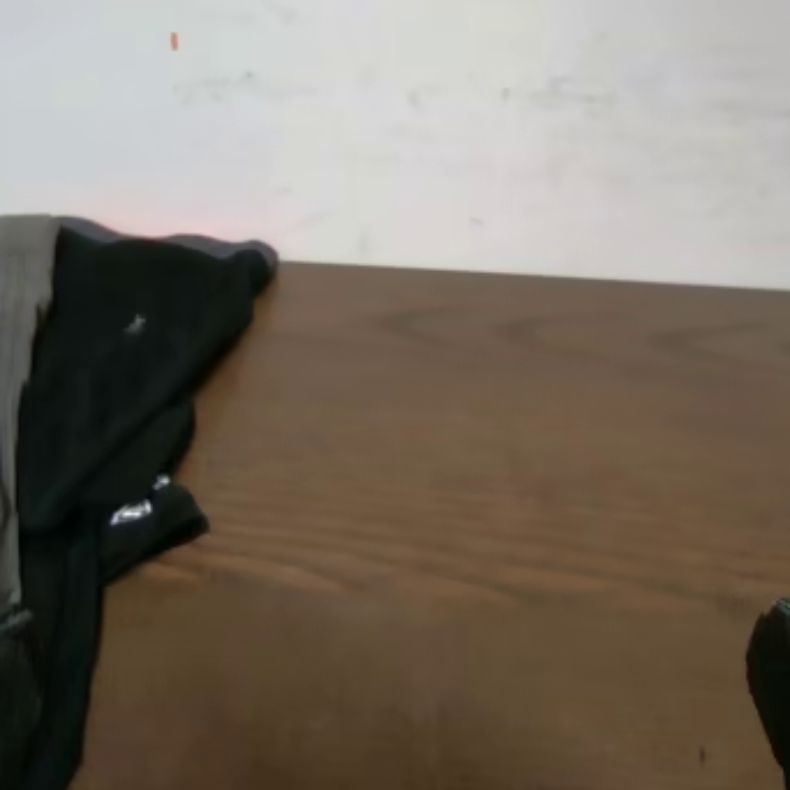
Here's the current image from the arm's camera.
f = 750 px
Query: how much do we shift the wrist sideways to center the fingers on the black garment at (151, 301)
Roughly is fine.
Result: Left: 165 millimeters
Query: Robot self-check: advance 900 millimeters in gripper direction; still short of the black garment at (151, 301)?
Result: No
